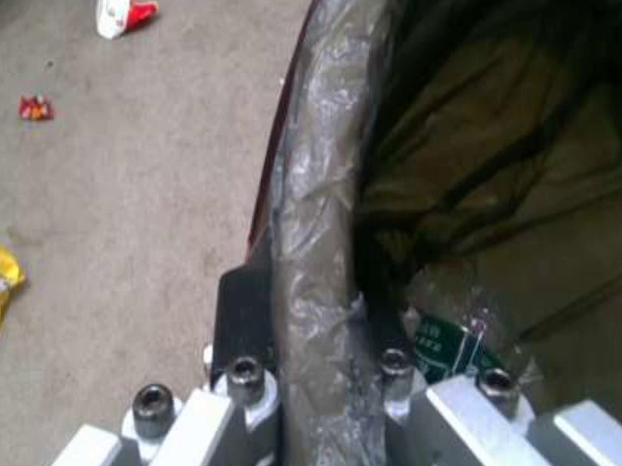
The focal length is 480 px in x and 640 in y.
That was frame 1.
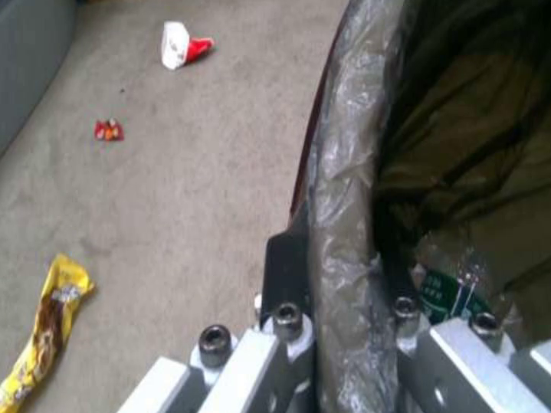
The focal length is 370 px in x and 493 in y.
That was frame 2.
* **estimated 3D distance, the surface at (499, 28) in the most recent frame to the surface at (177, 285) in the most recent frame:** 57 cm
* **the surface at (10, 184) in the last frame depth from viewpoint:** 84 cm
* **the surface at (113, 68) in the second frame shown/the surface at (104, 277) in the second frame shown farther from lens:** the surface at (113, 68) in the second frame shown
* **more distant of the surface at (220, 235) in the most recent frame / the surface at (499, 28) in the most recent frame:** the surface at (220, 235) in the most recent frame
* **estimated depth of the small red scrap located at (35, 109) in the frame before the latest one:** 88 cm
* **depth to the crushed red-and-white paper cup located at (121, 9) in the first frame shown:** 103 cm
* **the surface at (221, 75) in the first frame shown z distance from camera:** 95 cm
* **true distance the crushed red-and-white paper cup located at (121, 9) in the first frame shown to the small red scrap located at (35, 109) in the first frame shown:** 28 cm
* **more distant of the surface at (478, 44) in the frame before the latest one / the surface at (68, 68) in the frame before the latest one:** the surface at (68, 68) in the frame before the latest one
